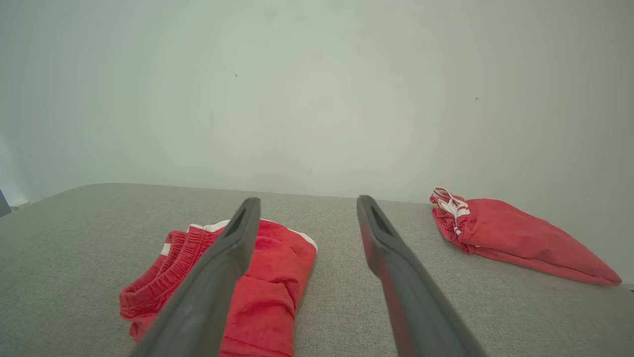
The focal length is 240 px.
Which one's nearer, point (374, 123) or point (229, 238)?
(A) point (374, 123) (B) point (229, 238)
B
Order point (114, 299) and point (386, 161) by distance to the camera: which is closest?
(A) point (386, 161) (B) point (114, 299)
B
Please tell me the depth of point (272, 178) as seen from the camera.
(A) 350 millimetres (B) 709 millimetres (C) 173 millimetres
B
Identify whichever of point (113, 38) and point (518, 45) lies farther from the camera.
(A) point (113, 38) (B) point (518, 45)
A
